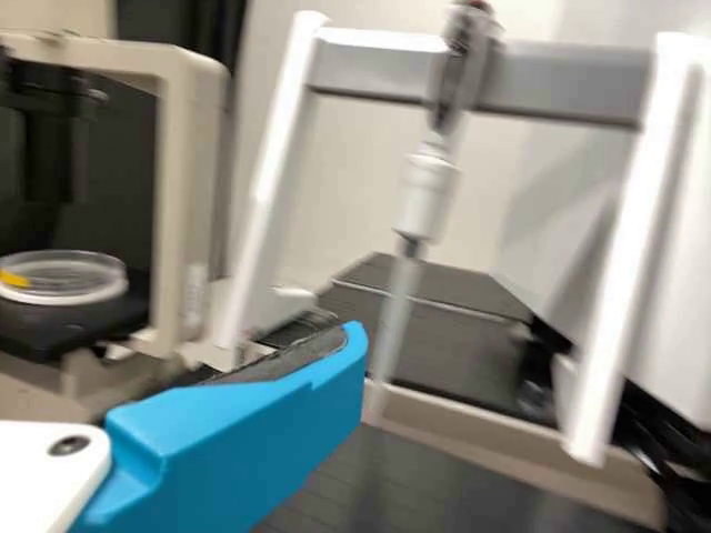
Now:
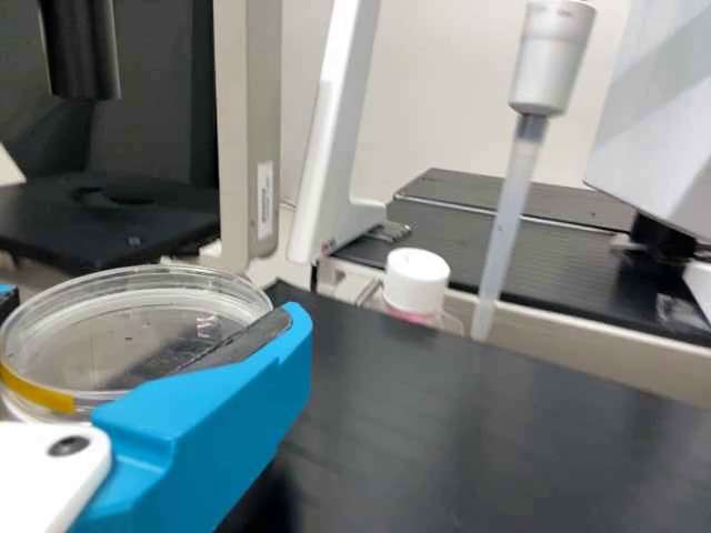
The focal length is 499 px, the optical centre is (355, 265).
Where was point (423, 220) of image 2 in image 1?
[350, 308]
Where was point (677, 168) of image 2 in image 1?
[545, 276]
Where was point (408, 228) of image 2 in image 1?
[334, 315]
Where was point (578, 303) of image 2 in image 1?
[457, 389]
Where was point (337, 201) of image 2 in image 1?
[260, 294]
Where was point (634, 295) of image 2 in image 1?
[508, 382]
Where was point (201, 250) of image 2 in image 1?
[132, 335]
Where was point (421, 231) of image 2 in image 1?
[343, 317]
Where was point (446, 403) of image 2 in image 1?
[317, 477]
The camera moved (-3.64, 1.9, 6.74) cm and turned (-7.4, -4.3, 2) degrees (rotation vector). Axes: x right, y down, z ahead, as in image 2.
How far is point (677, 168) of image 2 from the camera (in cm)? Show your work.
Match in image 1: (545, 276)
Lens distortion: small
With the camera's turn undone = (545, 276) rotated by (7.4, 4.3, -2) degrees = (590, 203)
Disparity in x = 590 - 677 = -87 px
Pixels from centre = 590 - 355 = 235 px
Depth = (focal length * move right - pixels from centre * move ahead) / disparity = (499 * (-3.64) - 235 * 6.74) / (-87) = (-1816.36 - 1583.9) / (-87) = -3400.26 / (-87) = 39.1 cm
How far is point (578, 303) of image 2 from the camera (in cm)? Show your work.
Match in image 1: (457, 389)
Lens distortion: small
With the camera's turn undone = (457, 389) rotated by (7.4, 4.3, -2) degrees = (497, 320)
Disparity in x = 497 - 578 = -81 px
Pixels from centre = 497 - 355 = 142 px
Depth = (focal length * move right - pixels from centre * move ahead) / disparity = (499 * (-3.64) - 142 * 6.74) / (-81) = (-1816.36 - 957.08) / (-81) = -2773.44 / (-81) = 34.2 cm
